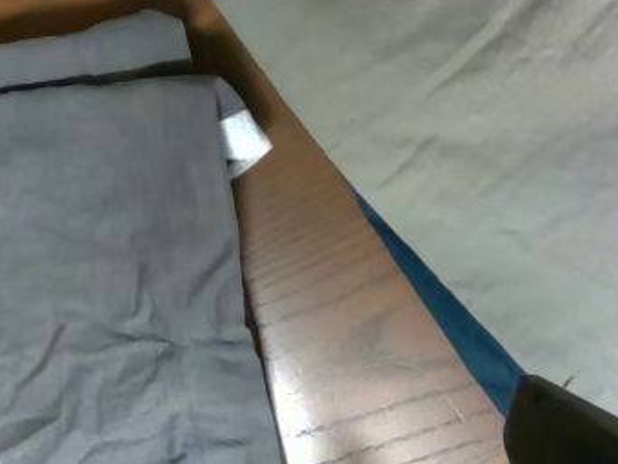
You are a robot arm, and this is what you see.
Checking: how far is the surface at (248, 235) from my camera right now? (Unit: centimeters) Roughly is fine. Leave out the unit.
32
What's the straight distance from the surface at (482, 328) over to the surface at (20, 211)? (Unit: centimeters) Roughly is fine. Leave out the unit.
26
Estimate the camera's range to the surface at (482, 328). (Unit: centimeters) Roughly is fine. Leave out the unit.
34
